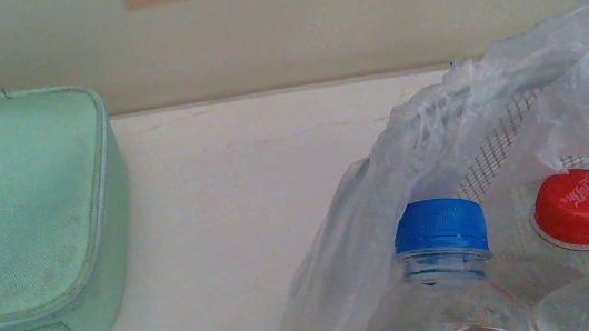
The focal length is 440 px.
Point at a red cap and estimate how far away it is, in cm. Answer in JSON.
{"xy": [579, 202], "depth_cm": 16.4}
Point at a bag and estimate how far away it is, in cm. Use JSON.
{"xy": [446, 141], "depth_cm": 13.3}
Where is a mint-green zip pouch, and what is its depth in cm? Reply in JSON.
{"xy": [26, 193], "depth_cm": 33.8}
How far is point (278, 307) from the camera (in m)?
0.387
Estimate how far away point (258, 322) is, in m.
0.378
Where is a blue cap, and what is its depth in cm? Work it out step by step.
Position in the image: (440, 223)
Edges: (440, 199), (442, 246)
Apparent size = sqrt((442 - 440)^2 + (246 - 199)^2) = 47 px
Real size: about 1.6 cm
Depth = focal length * real size / apparent size = 440 * 1.6 / 47 = 15.0 cm
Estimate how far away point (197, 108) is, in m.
0.515
